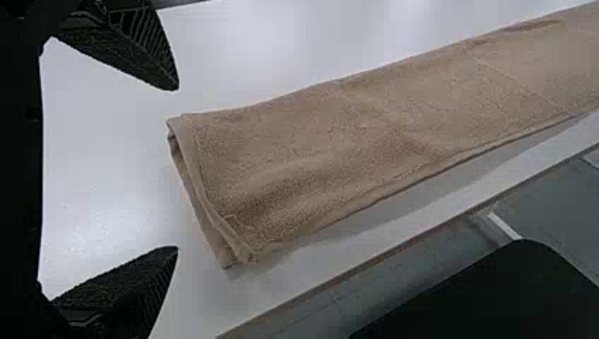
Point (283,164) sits 10.5 inches from the camera.
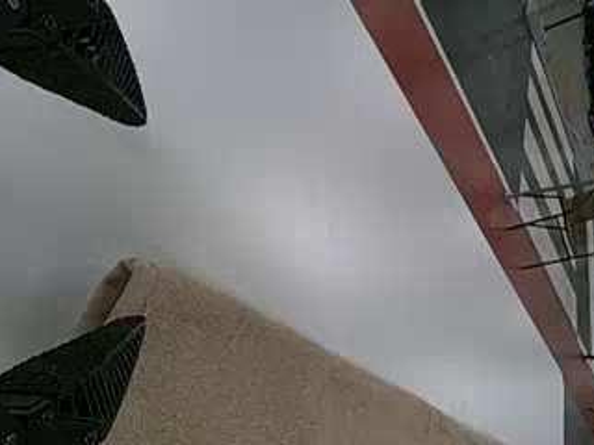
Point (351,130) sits 17.5 inches from the camera.
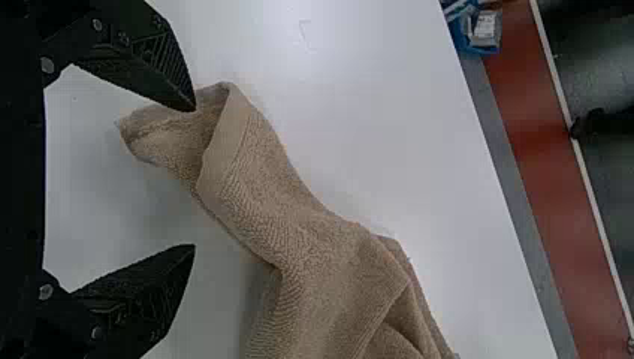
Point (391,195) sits 11.9 inches from the camera.
